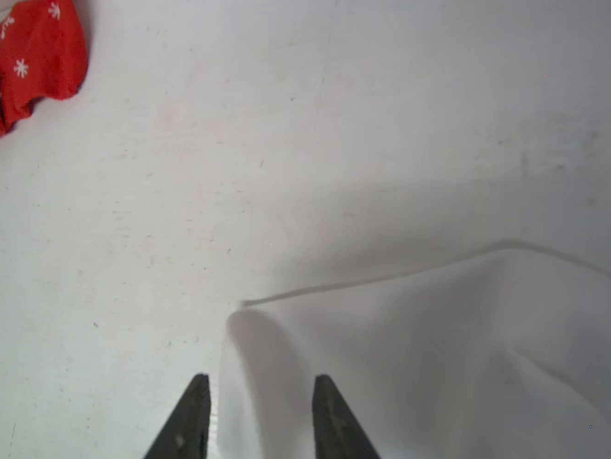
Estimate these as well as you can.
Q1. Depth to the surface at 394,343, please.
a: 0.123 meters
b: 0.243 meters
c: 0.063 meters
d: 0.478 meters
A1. a

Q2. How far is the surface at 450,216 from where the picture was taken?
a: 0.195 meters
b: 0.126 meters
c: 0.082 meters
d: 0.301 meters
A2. b

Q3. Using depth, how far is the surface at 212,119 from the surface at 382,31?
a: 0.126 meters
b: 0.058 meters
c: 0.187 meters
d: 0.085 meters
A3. d

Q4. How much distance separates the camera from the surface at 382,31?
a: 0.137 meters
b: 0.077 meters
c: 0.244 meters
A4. a

